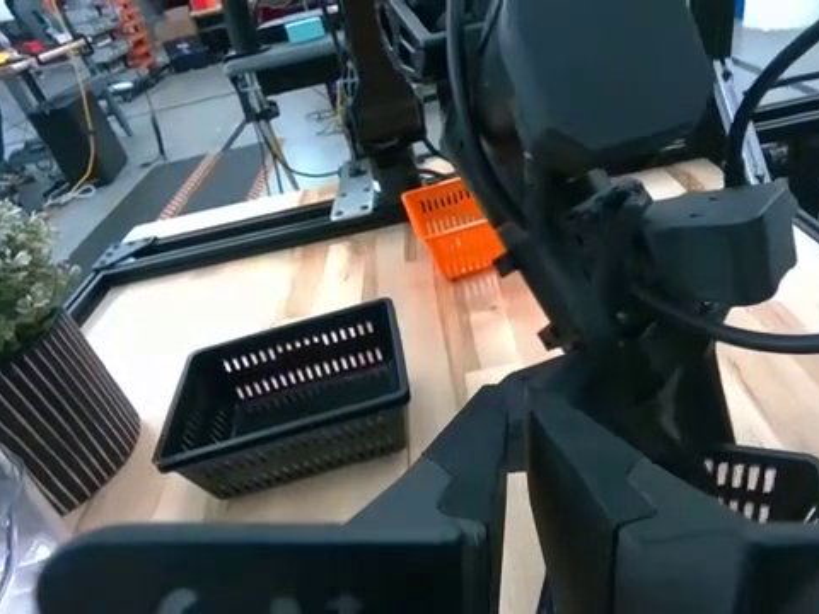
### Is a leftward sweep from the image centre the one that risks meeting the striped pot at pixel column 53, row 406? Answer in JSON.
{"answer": "yes"}

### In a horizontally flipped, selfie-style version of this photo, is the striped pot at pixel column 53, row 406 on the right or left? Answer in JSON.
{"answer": "right"}

